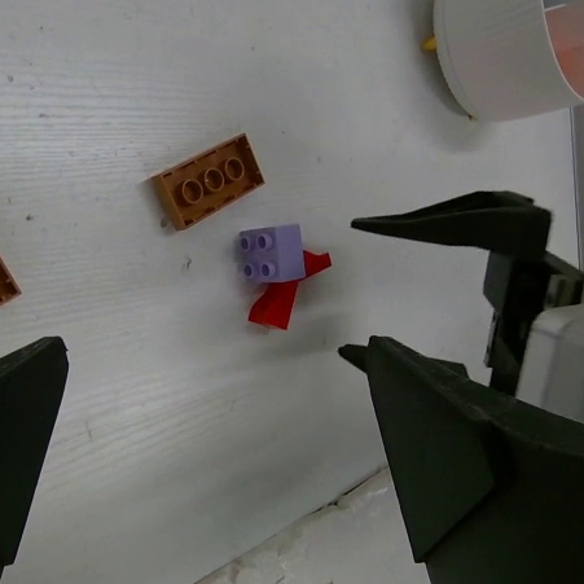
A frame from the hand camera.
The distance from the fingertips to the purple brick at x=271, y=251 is 14.5 centimetres.
